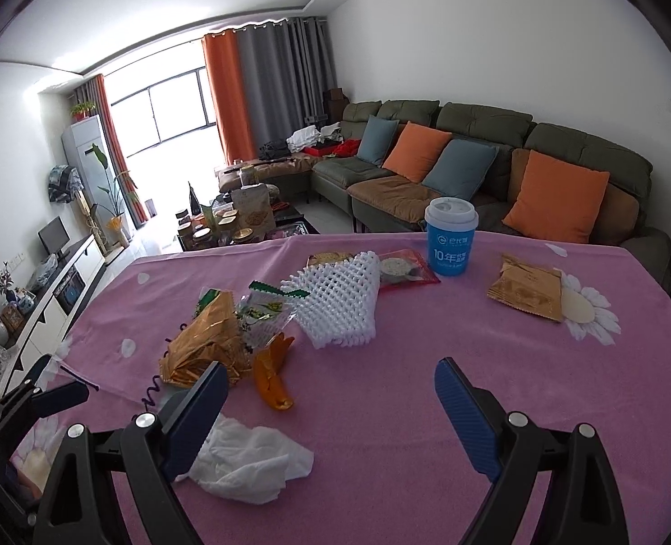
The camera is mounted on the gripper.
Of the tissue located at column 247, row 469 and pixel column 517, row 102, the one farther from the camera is pixel column 517, row 102.
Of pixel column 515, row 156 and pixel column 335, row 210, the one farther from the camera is pixel column 335, row 210.
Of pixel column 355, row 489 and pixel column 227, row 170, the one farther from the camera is pixel column 227, row 170.
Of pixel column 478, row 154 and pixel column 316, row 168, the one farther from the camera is pixel column 316, row 168.
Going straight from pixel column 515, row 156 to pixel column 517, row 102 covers 473 millimetres.
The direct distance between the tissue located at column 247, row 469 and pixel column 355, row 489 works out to 67 millimetres.
